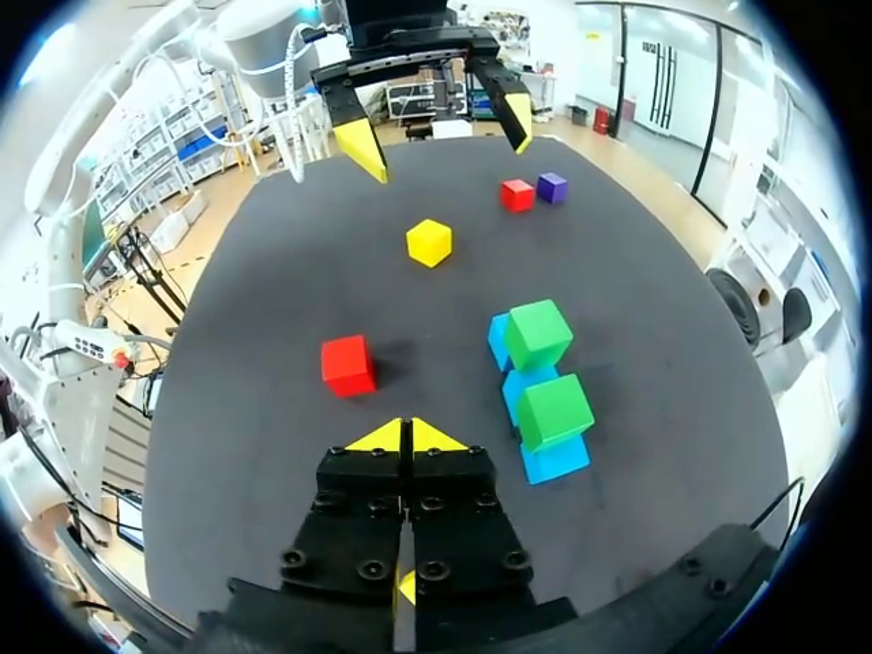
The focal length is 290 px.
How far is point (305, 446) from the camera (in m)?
0.177
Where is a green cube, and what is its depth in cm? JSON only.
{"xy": [555, 414], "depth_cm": 11.9}
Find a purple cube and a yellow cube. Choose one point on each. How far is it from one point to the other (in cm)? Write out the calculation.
Purple cube: pixel (552, 187), depth ≈ 31.8 cm
Yellow cube: pixel (428, 239), depth ≈ 25.6 cm
Gap across the image ≈ 19.2 cm
Depth gap = 31.8 − 25.6 = 6.2 cm
Distance = √(gap across the image² + depth gap²) = √(19.2² + 6.2²) = 20.2 cm
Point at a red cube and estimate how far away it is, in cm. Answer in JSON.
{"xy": [346, 361], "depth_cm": 18.2}
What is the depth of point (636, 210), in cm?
32.4
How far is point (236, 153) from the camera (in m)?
2.953
